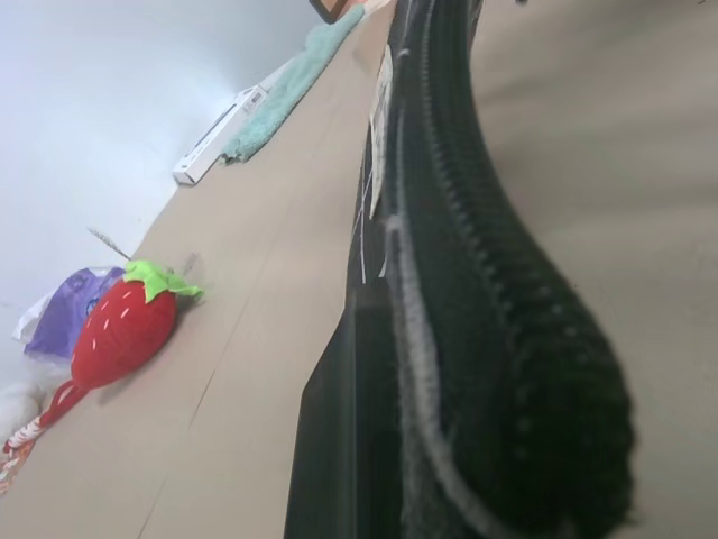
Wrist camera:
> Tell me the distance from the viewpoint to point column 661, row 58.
Around 17.1 centimeters.
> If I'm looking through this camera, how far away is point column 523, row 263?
Around 5.5 centimeters.
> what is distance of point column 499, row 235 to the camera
Around 5.7 centimeters.
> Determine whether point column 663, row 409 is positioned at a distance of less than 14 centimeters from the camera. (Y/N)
Y.
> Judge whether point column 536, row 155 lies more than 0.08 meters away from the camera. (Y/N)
Y.
